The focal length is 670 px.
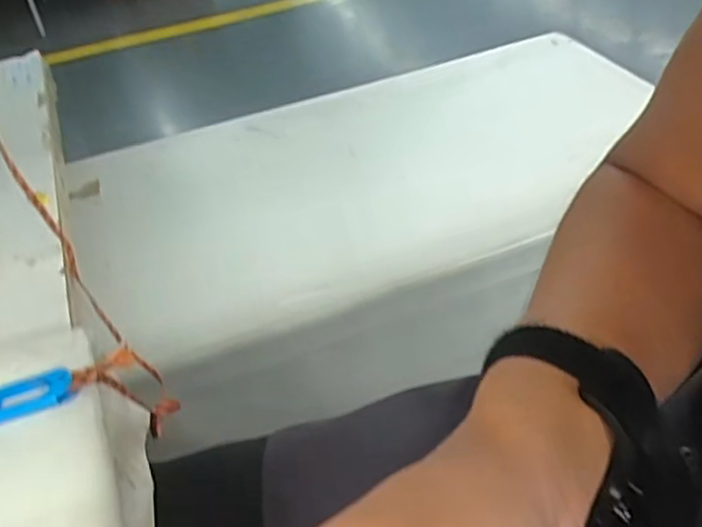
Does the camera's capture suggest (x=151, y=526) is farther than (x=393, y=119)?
No

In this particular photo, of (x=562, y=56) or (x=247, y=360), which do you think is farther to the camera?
(x=562, y=56)

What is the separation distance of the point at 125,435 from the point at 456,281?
441 mm

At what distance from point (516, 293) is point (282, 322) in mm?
279

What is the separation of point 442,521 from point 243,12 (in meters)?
2.72

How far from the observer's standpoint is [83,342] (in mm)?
356

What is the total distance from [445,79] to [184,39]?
5.967 ft

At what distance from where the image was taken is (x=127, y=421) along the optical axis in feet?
1.25

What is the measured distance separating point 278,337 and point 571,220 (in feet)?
1.26

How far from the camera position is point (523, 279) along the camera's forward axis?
768mm

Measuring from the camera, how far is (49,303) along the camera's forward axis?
41.0cm

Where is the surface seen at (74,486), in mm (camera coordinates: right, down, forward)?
(-119, 96, 286)

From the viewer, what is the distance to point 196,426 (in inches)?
26.32

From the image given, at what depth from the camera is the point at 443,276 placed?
0.73 metres

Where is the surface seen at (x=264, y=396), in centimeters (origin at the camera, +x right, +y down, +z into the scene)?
(-9.0, 13.9, 69.8)

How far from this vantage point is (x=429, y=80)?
1035 millimetres

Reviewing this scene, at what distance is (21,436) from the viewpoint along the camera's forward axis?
302 millimetres

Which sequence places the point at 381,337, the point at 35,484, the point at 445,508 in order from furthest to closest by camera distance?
the point at 381,337
the point at 35,484
the point at 445,508

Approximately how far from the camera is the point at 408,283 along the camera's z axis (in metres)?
0.72

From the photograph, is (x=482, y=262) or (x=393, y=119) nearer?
(x=482, y=262)

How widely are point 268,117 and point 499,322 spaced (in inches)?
17.68

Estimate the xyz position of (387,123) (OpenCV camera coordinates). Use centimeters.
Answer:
(5.4, -20.4, 97.8)

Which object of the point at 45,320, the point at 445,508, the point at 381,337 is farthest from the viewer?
the point at 381,337
